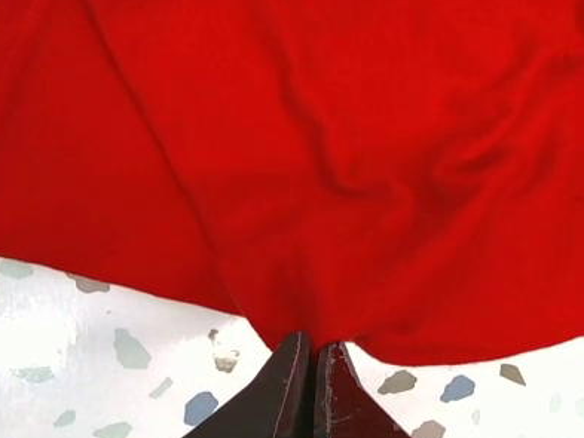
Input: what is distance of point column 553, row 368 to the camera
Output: 11.1 inches.
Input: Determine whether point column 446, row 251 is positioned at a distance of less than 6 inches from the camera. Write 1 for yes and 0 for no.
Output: 0
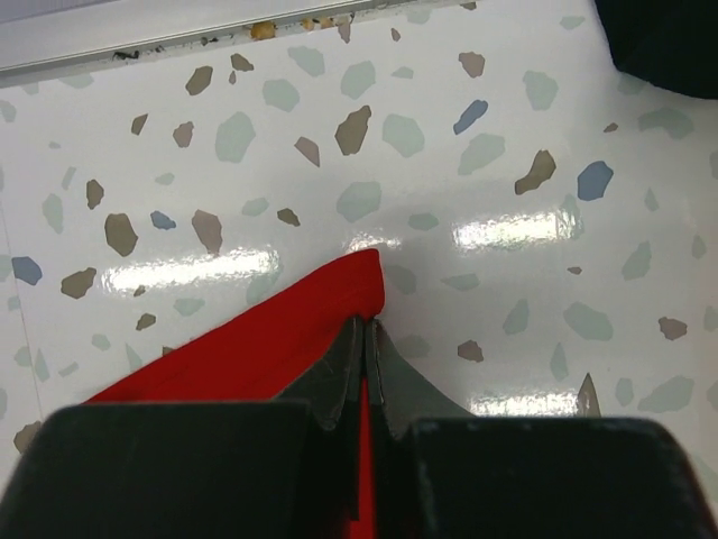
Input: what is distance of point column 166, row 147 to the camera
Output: 7.3 inches.
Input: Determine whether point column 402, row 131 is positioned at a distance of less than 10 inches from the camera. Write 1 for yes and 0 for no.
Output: 1
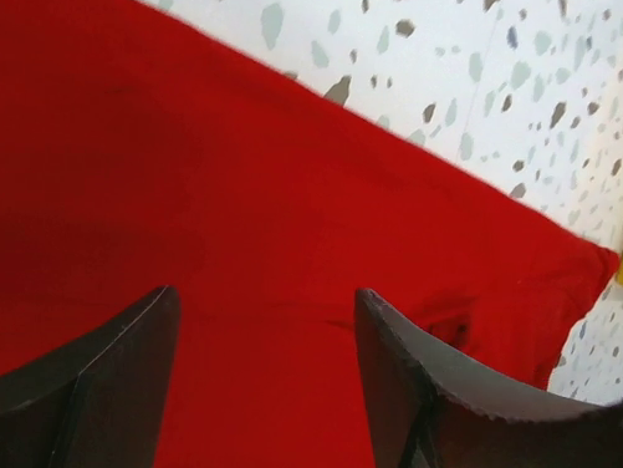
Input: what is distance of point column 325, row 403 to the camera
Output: 11.3 inches.
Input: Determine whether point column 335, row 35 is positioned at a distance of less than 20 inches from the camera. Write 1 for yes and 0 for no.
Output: 1
